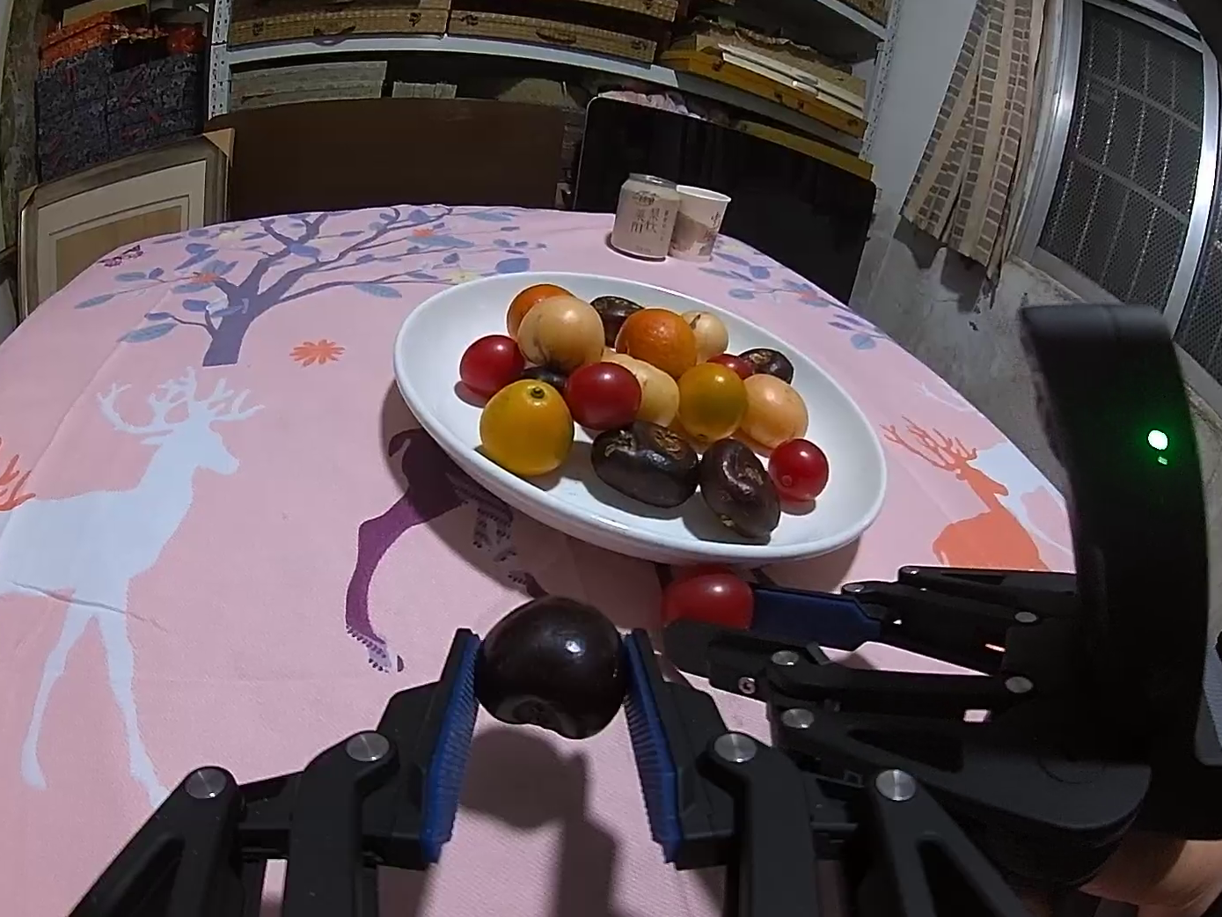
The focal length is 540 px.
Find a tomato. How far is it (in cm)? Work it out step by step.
Location: (603, 392)
Edges: (597, 362), (610, 428)
Size in pixels = √((610 − 597)² + (428 − 362)²) = 67 px
True size ≈ 2.7 cm
Distance = focal length × true size / size in pixels = 540 × 2.7 / 67 = 21.8 cm
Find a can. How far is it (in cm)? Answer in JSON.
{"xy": [647, 209], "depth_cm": 49.9}
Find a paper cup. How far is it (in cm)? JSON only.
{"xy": [700, 209], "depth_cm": 51.8}
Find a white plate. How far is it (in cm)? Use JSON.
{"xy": [671, 542], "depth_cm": 16.6}
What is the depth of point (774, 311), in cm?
47.8
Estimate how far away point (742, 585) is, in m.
0.175
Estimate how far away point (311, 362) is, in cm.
28.3
